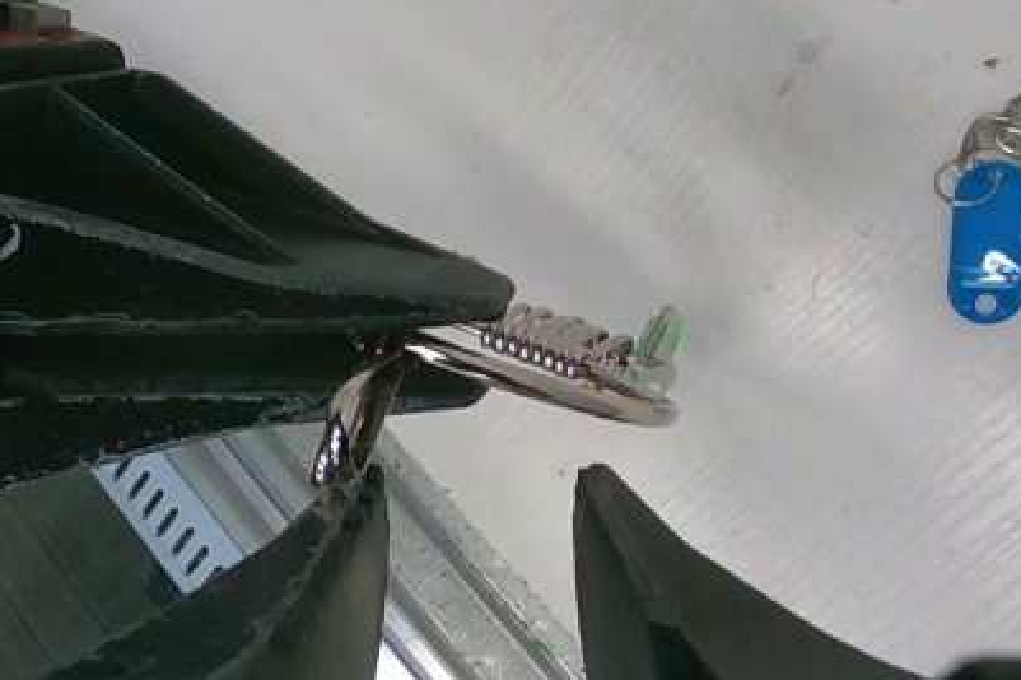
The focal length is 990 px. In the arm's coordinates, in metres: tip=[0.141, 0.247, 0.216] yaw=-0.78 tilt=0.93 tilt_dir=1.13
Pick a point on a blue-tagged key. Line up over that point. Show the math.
Blue-tagged key: at (1009, 151)
Going straight down, the gripper lands at: (728, 401)
Gap right in the image ≈ 0.084 m
Gap up in the image ≈ 0.077 m
Image right, in the arm's axes = (cos(yaw), sin(yaw)) = (cos(-0.78), sin(-0.78)) = (0.711, -0.703)
Image up, in the arm's axes = (-sin(yaw), cos(yaw)) = (0.703, 0.711)
Move = gap right × image right + gap up × image up = 0.084 × (0.711, -0.703) + 0.077 × (0.703, 0.711) = (0.114, -0.004) m
Goal = tip + move = (0.141, 0.247) + (0.114, -0.004) = (0.255, 0.243) m
Distance to move = √(0.114² + (-0.004)²) = 0.114 m
Lined up before the move (within 0.02 m)? 0.114 ≥ 0.02, so no
